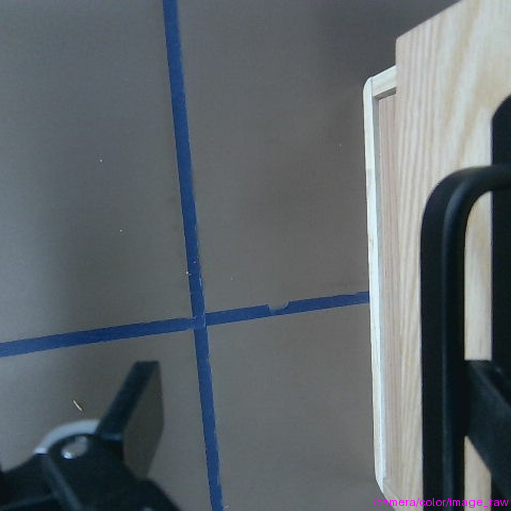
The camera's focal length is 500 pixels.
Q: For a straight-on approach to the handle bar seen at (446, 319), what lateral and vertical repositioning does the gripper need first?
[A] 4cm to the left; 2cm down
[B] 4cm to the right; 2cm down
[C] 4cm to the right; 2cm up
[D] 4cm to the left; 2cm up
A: [C]
